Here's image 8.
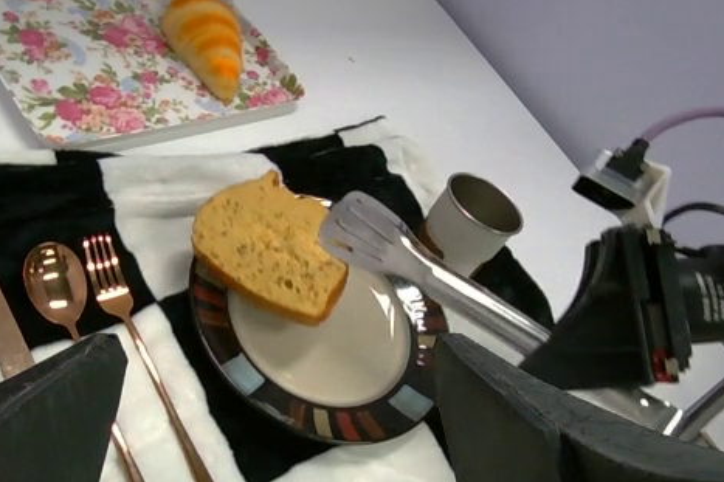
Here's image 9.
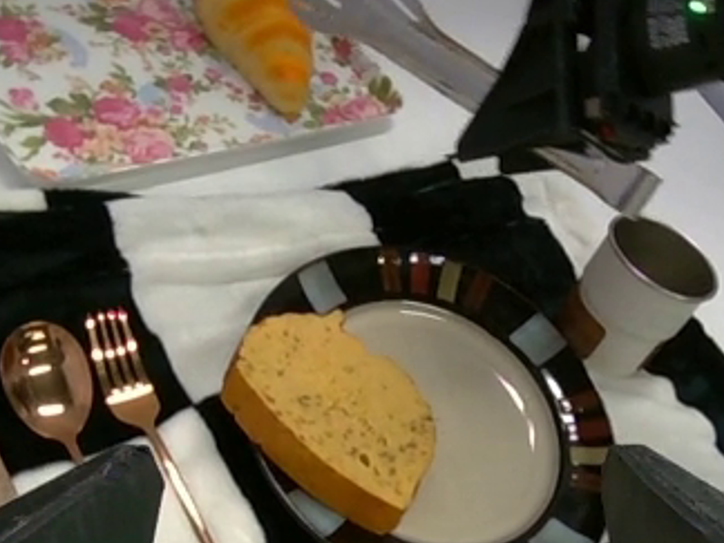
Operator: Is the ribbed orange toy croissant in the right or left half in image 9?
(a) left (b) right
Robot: a
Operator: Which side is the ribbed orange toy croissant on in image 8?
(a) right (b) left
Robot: b
